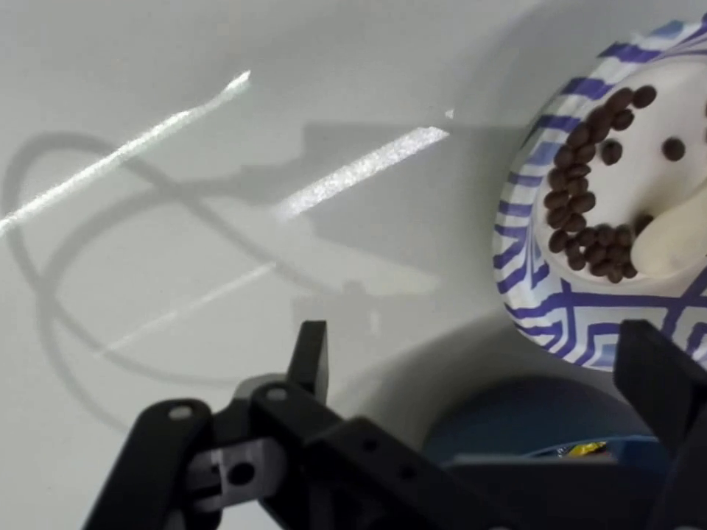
If I'm looking through this camera, how far away is the surface at 364,370? (in cm)
26.3 cm or so.
How far into the scene is the surface at 171,142, counting from the camera? (in cm)
Maybe 19.7 cm.
What's the distance between the surface at 364,370 and the surface at 565,427? (in cm)
Close to 9.4 cm.
Give me the range from the camera to the surface at 132,283. (in cm)
It's 22.7 cm away.
Estimate depth: the surface at 684,359. (in cm)
Roughly 12.6 cm from the viewpoint.
What is the distance between the camera and the surface at 565,427? (in cm)
Somewhere near 23.0 cm.
